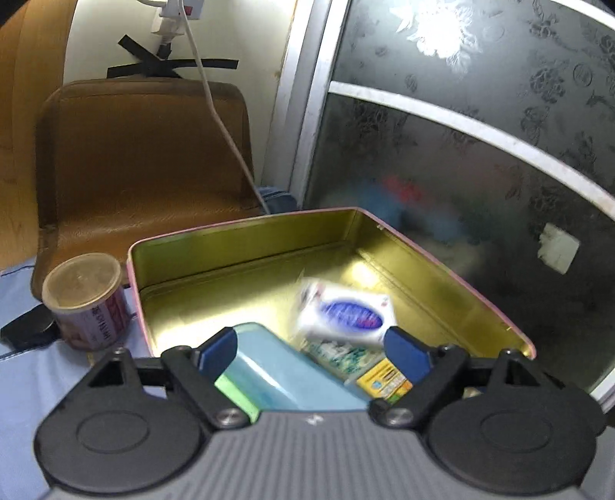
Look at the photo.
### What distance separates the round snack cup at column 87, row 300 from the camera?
The depth is 17.6 cm.

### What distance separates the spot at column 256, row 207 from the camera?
The depth is 50.8 cm.

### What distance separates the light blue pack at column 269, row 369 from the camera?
The depth is 18.7 cm.

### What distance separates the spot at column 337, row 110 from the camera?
The depth is 48.6 cm.

